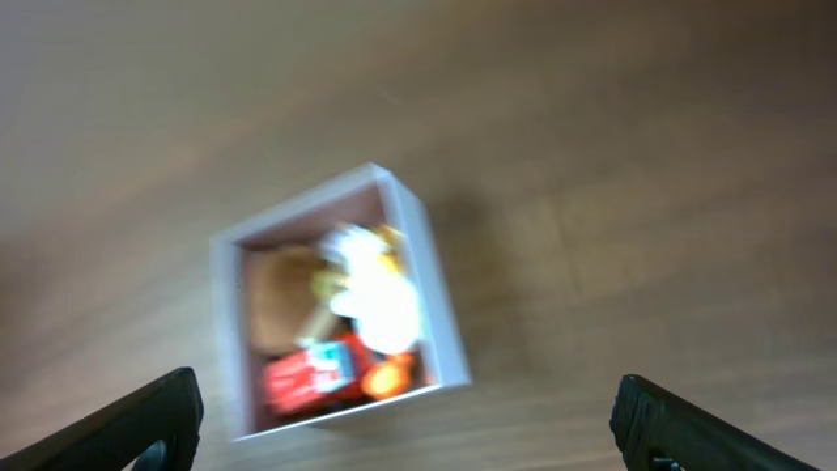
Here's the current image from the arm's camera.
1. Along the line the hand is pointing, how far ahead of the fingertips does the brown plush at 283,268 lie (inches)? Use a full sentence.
For the fingertips to be even with the brown plush at 283,268, the arm must advance 11.1 in.
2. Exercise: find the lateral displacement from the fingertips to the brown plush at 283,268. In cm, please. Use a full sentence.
Compared with the fingertips, the brown plush at 283,268 sits off to the side by 12.7 cm to the left.
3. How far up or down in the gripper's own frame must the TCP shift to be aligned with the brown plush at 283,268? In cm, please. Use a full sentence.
The TCP, moving up or down in the gripper frame to center on the brown plush at 283,268, needs to go 12.7 cm down.
